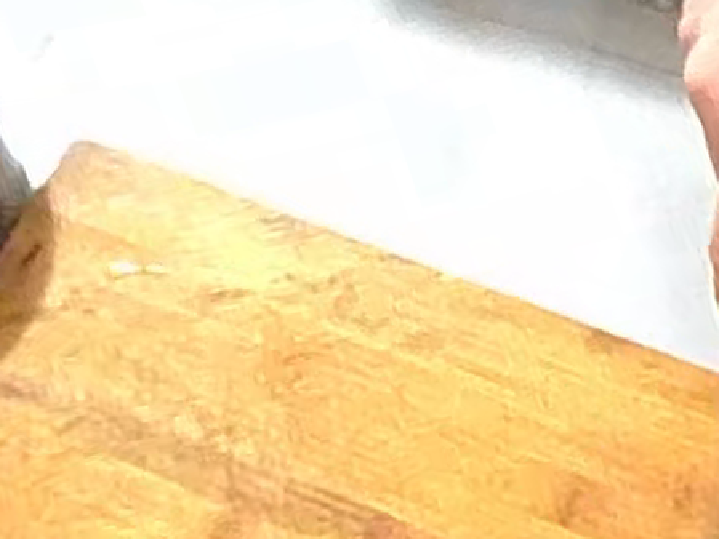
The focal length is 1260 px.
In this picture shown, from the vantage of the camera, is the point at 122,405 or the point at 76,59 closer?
the point at 122,405

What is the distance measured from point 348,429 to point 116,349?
94 millimetres

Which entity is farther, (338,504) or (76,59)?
(76,59)

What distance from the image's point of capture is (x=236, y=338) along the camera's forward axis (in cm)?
48.5

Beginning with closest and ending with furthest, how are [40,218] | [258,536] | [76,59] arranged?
1. [258,536]
2. [40,218]
3. [76,59]

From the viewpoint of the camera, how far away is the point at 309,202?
6.166 ft

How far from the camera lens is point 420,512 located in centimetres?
45.9

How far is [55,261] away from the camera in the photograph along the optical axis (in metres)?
0.501

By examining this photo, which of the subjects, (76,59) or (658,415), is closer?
(658,415)

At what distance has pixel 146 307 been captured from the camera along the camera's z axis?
49.2 cm

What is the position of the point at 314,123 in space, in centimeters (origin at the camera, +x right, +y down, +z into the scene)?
(-6.5, -21.2, 181.8)

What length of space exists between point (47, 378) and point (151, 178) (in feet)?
0.284

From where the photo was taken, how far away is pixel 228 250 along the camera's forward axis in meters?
0.498

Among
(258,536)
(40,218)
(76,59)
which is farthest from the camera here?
(76,59)

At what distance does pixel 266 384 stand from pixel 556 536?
0.118 metres

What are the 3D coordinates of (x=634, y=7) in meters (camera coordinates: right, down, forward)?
(0.342, -0.325, 1.525)

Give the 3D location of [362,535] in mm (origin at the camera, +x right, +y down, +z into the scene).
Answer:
(1, 93, 457)

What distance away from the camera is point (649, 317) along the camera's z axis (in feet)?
6.310

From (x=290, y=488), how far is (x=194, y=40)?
1.313 meters

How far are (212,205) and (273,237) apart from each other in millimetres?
28

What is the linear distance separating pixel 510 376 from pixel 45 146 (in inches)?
53.57

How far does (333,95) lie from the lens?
5.760 feet

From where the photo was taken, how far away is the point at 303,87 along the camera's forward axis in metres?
1.767
